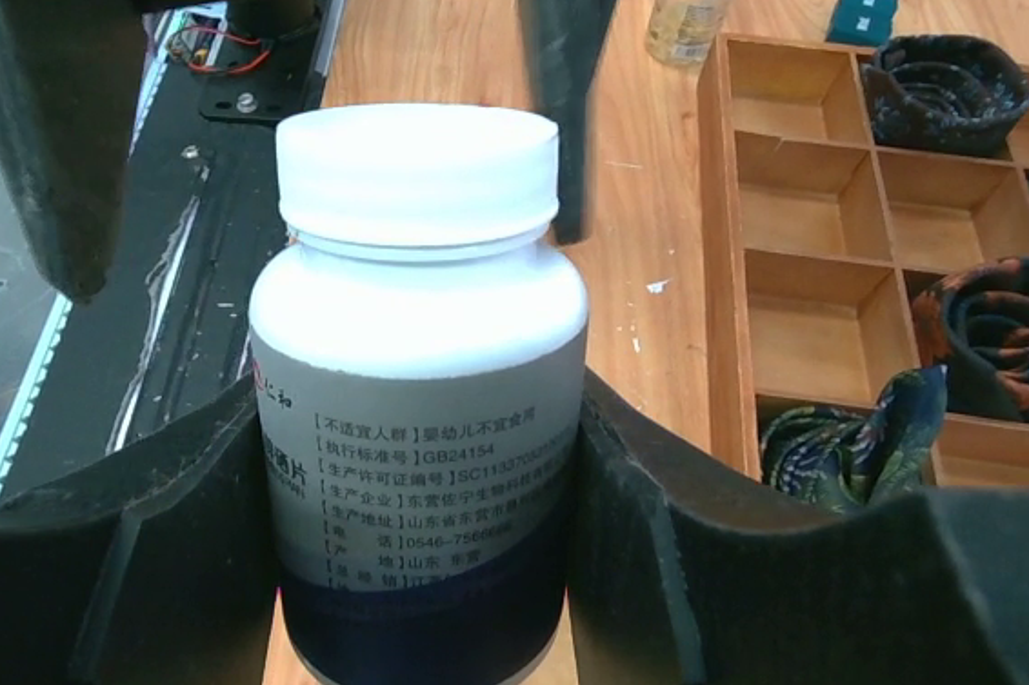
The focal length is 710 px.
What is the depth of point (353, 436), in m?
0.09
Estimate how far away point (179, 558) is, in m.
0.08
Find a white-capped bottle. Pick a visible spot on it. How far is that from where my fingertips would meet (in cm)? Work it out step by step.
Where the fingertips would meet: pixel (427, 370), depth ≈ 14.9 cm
White-capped bottle: pixel (419, 391), depth ≈ 8.5 cm
Forward = object depth − fingertip depth = 8.5 − 14.9 = -6.4 cm
Right of the fingertips ≈ 0.2 cm
Down from the fingertips ≈ -0.6 cm
Total distance = √(forward² + right² + down²) = √((-6.4)² + 0.2² + (-0.6)²) = 6.4 cm
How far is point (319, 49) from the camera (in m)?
0.52
